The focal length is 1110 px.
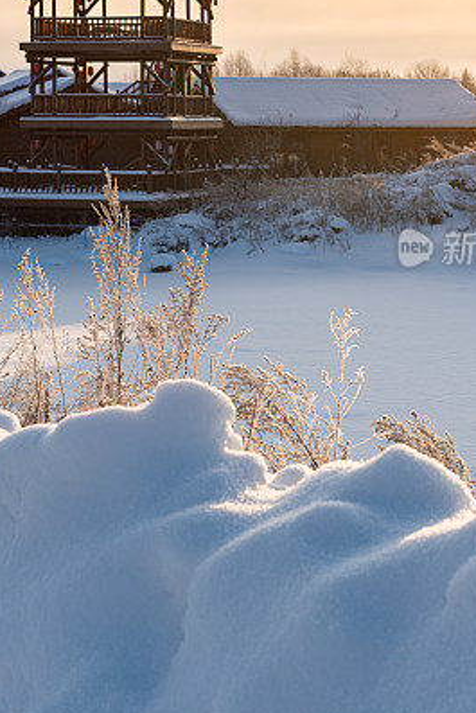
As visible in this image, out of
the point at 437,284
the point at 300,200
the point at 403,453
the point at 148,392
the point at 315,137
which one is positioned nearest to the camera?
the point at 403,453

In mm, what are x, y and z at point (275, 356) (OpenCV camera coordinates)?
(387, -6, 11464)

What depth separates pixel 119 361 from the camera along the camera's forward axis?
6.47 m

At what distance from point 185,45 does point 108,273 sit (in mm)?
21666

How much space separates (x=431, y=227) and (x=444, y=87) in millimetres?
21727

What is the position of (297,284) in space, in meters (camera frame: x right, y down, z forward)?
(0.92, -1.13, 17.26)

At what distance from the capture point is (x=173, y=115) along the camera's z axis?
26.9 meters

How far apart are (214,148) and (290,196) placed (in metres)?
10.2

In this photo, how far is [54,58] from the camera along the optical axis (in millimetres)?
26788

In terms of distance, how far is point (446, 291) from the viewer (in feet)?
53.2

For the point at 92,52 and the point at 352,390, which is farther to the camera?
the point at 92,52

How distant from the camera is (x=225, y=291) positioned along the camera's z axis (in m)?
16.7

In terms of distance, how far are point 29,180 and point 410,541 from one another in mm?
25637

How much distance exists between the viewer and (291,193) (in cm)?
2417

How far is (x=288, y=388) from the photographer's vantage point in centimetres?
559

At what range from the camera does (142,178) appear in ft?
87.5

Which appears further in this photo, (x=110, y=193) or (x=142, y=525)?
(x=110, y=193)

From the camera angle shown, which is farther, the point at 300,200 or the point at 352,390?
the point at 300,200

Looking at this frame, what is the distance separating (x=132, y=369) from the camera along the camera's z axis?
7008 mm

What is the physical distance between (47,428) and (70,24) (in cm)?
2559

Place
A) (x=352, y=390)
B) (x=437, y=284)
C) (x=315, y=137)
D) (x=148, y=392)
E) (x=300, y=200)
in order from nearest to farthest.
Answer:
1. (x=148, y=392)
2. (x=352, y=390)
3. (x=437, y=284)
4. (x=300, y=200)
5. (x=315, y=137)

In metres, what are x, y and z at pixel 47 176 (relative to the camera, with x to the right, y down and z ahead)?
(-4.66, -4.38, 26.61)

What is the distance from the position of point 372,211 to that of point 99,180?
25.2 feet
